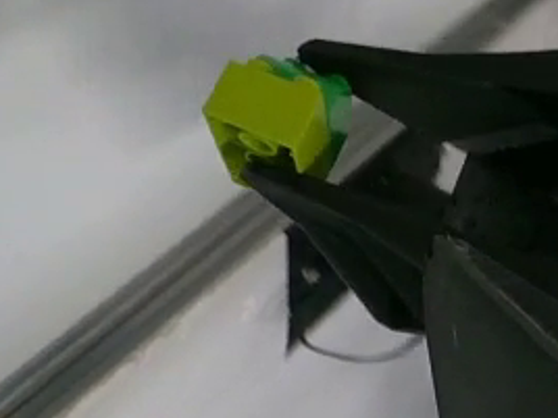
Query: the depth at point (x=402, y=32) in inches? Tell me briefly.
Result: It's 23 inches away.
Query: Give me the range from the camera to point (x=257, y=38). I need it in inches. Tell me briefly.
Result: I'd say 17 inches.
Query: In this picture, how far from the camera is point (x=40, y=211) in inches? Tell me briefly.
Result: It's roughly 14 inches from the lens.
Query: please estimate depth for point (x=225, y=100)
I need it in inches. Tell me briefly.
Result: Maybe 10 inches.
Query: From the camera, how far is point (x=255, y=179) in inches? Tell me briefly.
Result: 10 inches, roughly.
